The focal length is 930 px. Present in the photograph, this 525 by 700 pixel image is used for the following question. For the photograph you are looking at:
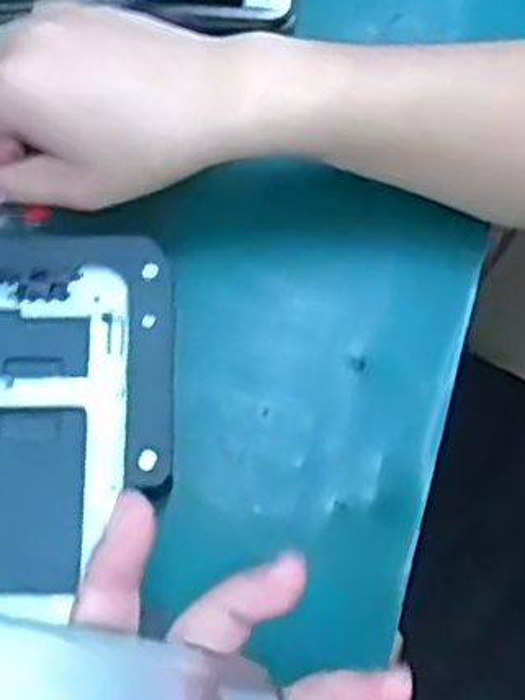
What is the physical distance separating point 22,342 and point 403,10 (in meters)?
0.263

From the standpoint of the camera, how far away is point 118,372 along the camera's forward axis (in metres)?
0.377

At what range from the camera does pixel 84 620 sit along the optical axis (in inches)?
10.75

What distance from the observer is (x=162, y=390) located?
37.8 centimetres

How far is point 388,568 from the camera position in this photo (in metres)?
0.386

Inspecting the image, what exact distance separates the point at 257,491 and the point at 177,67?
6.77 inches

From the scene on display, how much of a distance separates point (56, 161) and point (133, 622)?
0.630ft

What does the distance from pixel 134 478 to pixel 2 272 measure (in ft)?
0.343

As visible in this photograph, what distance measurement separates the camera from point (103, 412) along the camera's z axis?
370mm

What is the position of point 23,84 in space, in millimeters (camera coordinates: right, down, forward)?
(-93, -103, 348)

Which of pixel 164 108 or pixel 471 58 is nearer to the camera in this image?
pixel 164 108

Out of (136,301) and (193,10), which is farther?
(193,10)

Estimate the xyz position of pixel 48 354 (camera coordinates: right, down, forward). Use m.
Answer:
(-0.088, 0.002, 0.381)

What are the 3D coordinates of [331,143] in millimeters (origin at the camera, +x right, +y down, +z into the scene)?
(28, -84, 378)

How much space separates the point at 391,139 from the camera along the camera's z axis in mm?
383

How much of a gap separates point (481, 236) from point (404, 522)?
12.8cm

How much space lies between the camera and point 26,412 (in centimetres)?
37.2

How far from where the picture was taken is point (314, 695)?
0.969 feet

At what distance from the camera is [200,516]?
0.378m

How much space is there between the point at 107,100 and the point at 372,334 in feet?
0.504

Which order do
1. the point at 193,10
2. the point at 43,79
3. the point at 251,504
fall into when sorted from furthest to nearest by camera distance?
1. the point at 193,10
2. the point at 251,504
3. the point at 43,79

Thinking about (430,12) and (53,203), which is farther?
(430,12)

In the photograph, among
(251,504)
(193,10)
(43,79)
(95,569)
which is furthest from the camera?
(193,10)
